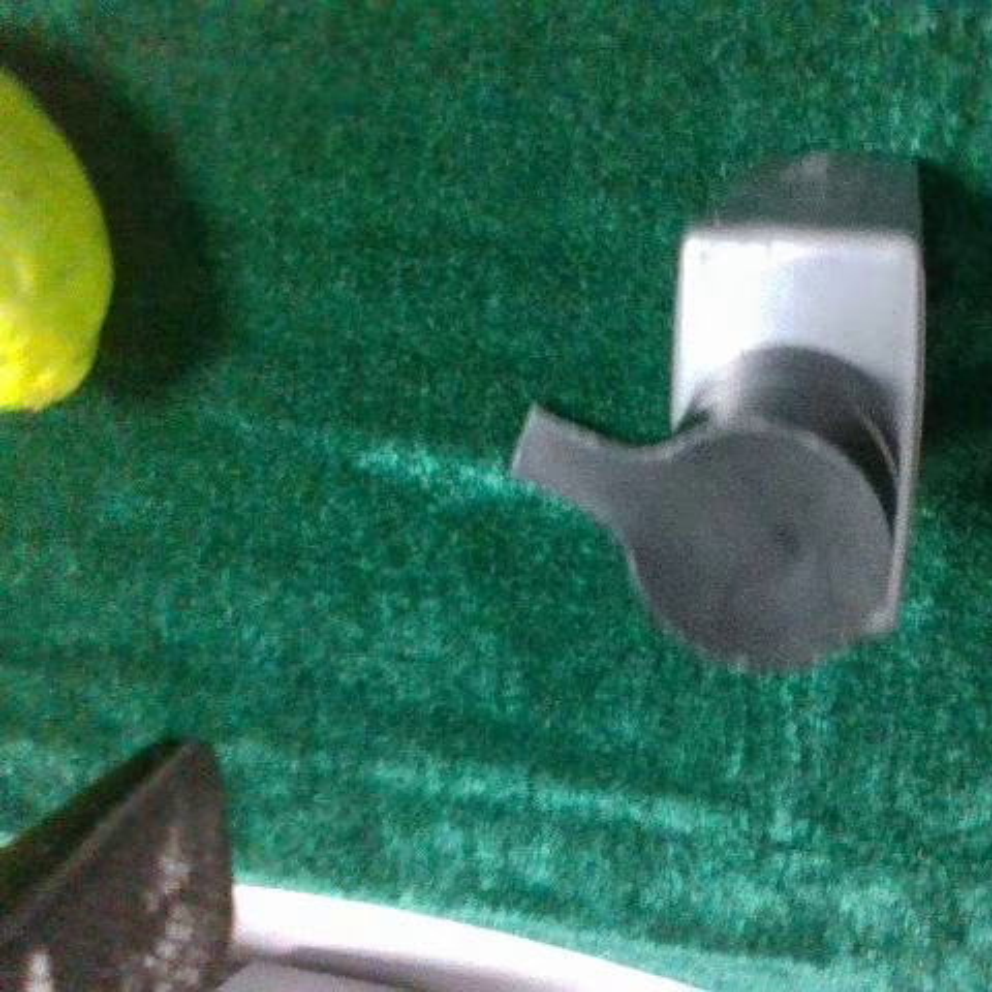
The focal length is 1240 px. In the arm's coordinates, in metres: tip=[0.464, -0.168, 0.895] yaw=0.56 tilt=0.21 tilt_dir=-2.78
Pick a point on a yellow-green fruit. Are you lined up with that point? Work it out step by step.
Yellow-green fruit: at (52, 226)
Spot straight below the gripper: (752, 661)
Error right in the image ≈ -0.163 m
Error up in the image ≈ 0.035 m
Image right, in the arm's axes = (cos(yaw), sin(yaw)) = (cos(0.56), sin(0.56)) = (0.847, 0.531)
Image up, in the arm's axes = (-sin(yaw), cos(yaw)) = (-0.531, 0.847)
Move = error right × image right + error up × image up = -0.163 × (0.847, 0.531) + 0.035 × (-0.531, 0.847) = (-0.157, -0.057) m
Goal = tip + move = (0.464, -0.168) + (-0.157, -0.057) = (0.307, -0.225) m
Length of the move = √((-0.157)² + (-0.057)²) = 0.167 m
Lined up (within 0.02 m)? 0.167 ≥ 0.02, so no
